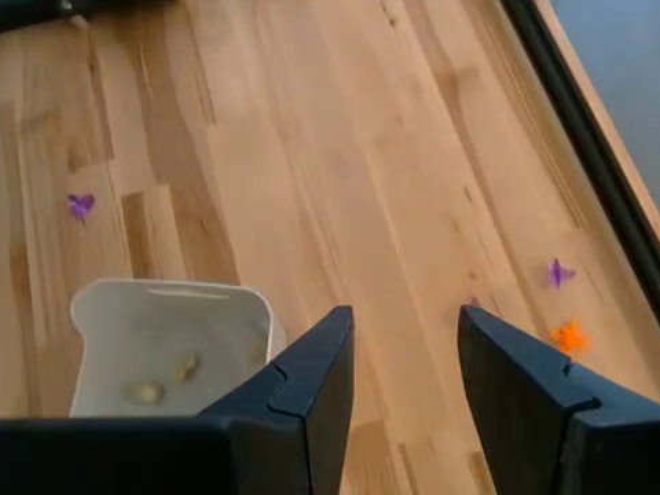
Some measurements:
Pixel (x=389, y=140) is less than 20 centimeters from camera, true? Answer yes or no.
no
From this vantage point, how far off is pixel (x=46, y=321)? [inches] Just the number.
15.6
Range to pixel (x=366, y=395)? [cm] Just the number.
35.0
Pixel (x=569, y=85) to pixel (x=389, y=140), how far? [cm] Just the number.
17.3
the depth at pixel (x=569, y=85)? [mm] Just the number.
391
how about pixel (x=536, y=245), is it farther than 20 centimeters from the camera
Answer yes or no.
yes
